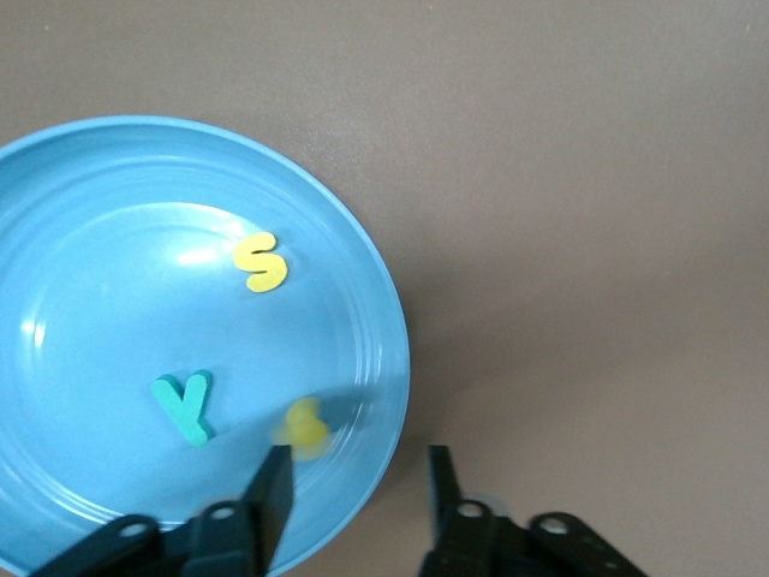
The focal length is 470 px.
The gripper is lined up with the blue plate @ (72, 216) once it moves 0.12 m left and 0.09 m up.
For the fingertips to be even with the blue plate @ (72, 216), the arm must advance 0.03 m.
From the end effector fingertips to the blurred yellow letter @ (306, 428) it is 0.05 m.
